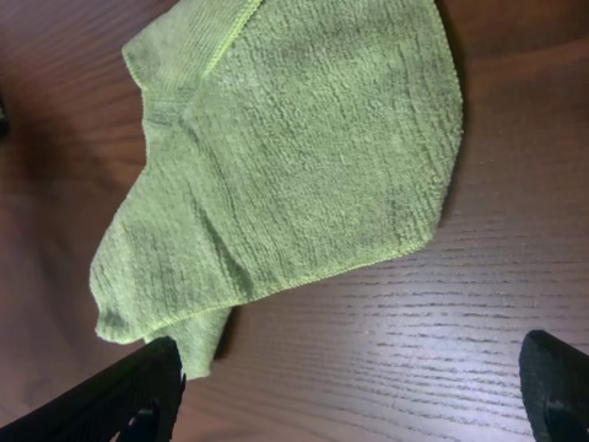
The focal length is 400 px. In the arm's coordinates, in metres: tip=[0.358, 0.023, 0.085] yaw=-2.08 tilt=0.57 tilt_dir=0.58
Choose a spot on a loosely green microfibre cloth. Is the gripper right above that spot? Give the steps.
Loosely green microfibre cloth: at (301, 91)
Spot straight below the gripper: (448, 265)
Offset right in the picture ≈ -0.074 m
Offset up in the picture ≈ 0.078 m
Picture right, in the arm's axes = (cos(yaw), sin(yaw)) = (cos(-2.08), sin(-2.08)) = (-0.487, -0.873)
Picture up, in the arm's axes = (-sin(yaw), cos(yaw)) = (0.873, -0.487)
Move = offset right × picture right + offset up × picture up = -0.074 × (-0.487, -0.873) + 0.078 × (0.873, -0.487) = (0.104, 0.027) m
Target = tip + move = (0.358, 0.023) + (0.104, 0.027) = (0.462, 0.050) m
Length of the move = √(0.104² + 0.027²) = 0.107 m
Lined up (within 0.02 m)? 0.107 ≥ 0.02, so no
